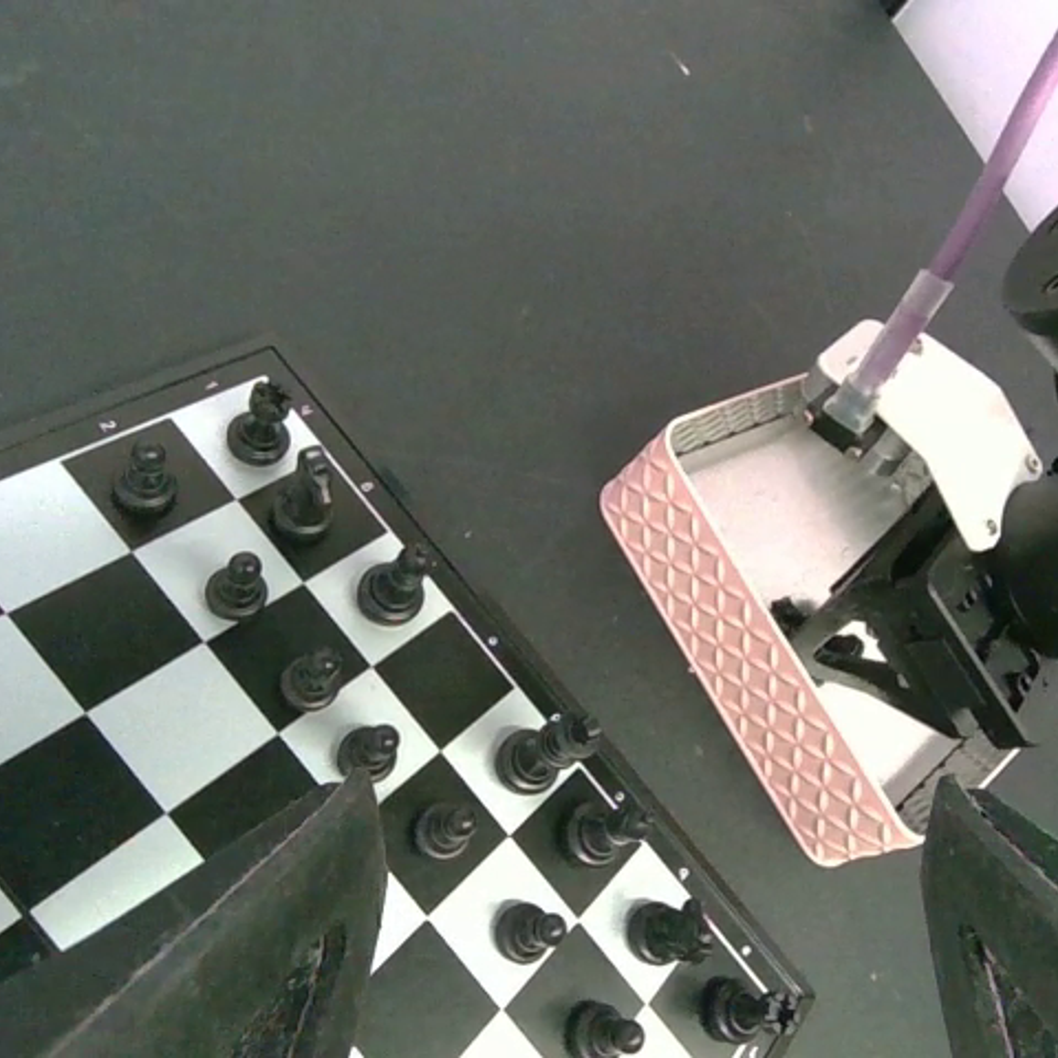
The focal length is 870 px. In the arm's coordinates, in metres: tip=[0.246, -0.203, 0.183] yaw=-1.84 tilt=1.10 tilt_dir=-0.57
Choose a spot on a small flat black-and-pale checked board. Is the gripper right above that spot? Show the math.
Small flat black-and-pale checked board: pixel (98, 662)
Spot straight below the gripper: (315, 969)
Error right in the image ≈ -0.070 m
Error up in the image ≈ 0.063 m
Image right, in the arm's axes = (cos(yaw), sin(yaw)) = (cos(-1.84), sin(-1.84)) = (-0.266, -0.964)
Image up, in the arm's axes = (-sin(yaw), cos(yaw)) = (0.964, -0.266)
Move = error right × image right + error up × image up = -0.070 × (-0.266, -0.964) + 0.063 × (0.964, -0.266) = (0.079, 0.051) m
Target = tip + move = (0.246, -0.203) + (0.079, 0.051) = (0.325, -0.152) m
Length of the move = √(0.079² + 0.051²) = 0.094 m
Lined up (within 0.02 m)? 0.094 ≥ 0.02, so no
